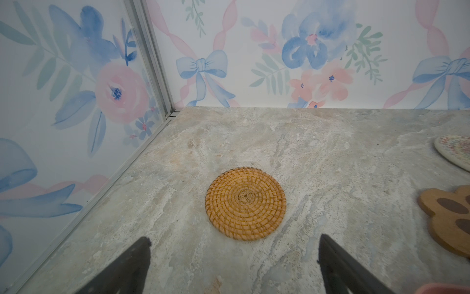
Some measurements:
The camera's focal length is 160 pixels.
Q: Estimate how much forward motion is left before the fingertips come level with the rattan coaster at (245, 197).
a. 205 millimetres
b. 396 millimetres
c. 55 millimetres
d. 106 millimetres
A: d
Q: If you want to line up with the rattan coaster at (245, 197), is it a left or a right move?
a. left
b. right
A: b
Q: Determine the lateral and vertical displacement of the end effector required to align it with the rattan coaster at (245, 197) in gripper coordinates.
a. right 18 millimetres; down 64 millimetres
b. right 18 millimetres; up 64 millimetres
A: a
